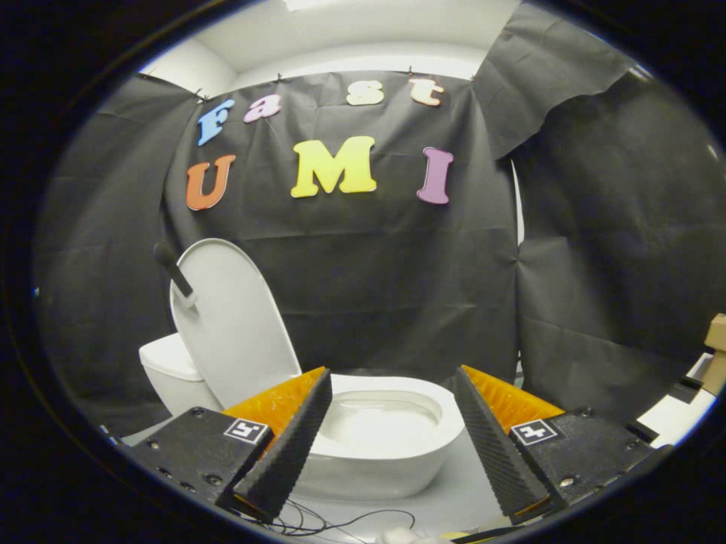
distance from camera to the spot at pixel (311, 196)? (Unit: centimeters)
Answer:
105.2 cm
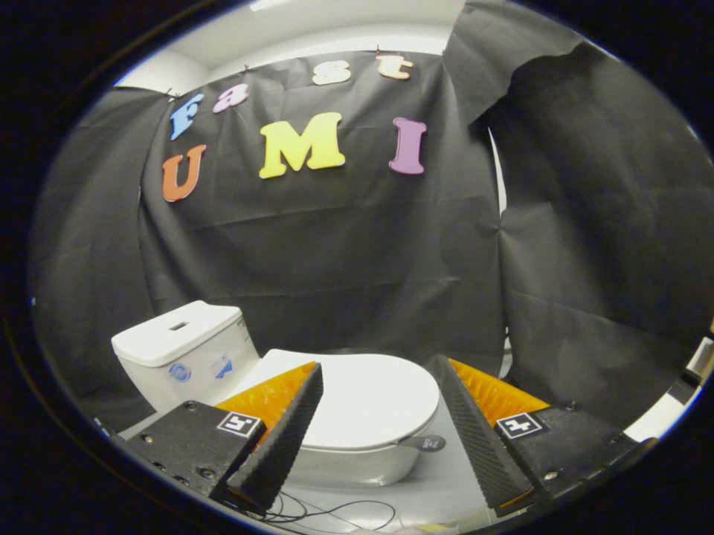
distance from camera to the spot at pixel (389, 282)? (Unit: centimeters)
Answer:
105.0 cm
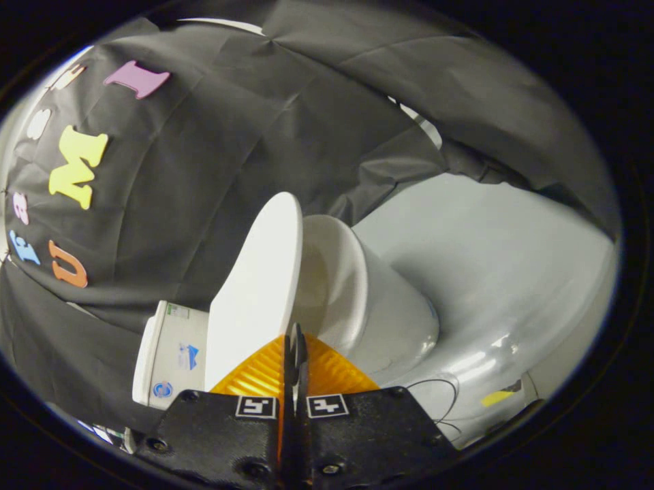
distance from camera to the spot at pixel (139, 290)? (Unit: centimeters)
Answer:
86.6 cm
